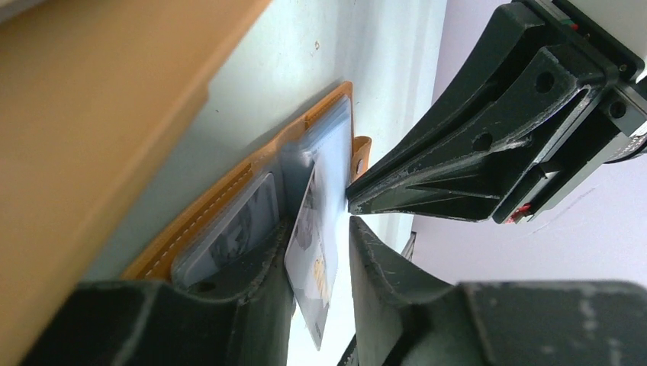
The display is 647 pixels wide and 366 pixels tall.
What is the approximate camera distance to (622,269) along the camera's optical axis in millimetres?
594

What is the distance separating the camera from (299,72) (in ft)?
0.461

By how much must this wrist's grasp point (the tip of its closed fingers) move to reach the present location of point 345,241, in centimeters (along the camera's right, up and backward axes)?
(1.4, -1.9, -6.2)

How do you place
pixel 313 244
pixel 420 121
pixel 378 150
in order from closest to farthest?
pixel 313 244, pixel 420 121, pixel 378 150

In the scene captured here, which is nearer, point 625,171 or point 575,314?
point 575,314

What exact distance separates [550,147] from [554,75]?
3.6cm

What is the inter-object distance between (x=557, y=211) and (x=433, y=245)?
9.62 inches

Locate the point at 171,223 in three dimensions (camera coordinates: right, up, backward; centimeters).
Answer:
(-4.1, -1.1, -8.7)

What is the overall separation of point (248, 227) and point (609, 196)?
2.354 ft

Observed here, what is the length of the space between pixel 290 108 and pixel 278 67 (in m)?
0.019

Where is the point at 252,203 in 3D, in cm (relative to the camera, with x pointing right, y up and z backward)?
(-2.4, -0.6, -10.8)

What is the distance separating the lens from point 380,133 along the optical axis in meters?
0.294

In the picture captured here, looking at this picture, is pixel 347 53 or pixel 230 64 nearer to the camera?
pixel 230 64

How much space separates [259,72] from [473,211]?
0.141 meters

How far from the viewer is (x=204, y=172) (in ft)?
0.322

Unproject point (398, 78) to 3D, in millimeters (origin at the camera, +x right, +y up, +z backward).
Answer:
(72, 104, -322)

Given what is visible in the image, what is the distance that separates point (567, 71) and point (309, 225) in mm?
110

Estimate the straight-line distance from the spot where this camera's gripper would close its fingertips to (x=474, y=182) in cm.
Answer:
8.7

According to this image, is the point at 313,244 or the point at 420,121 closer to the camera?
the point at 313,244

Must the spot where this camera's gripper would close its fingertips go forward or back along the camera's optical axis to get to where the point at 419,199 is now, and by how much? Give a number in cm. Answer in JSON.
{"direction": "forward", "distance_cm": 3.8}

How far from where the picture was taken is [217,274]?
0.083 metres

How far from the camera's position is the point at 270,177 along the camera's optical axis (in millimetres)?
119

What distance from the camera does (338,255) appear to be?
8.12 inches

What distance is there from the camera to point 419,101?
0.475 meters

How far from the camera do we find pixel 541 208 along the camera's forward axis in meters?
0.173

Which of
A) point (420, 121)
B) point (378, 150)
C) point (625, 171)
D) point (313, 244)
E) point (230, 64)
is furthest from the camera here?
point (625, 171)

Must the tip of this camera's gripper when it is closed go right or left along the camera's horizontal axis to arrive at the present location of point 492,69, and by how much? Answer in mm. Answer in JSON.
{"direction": "right", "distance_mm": 74}
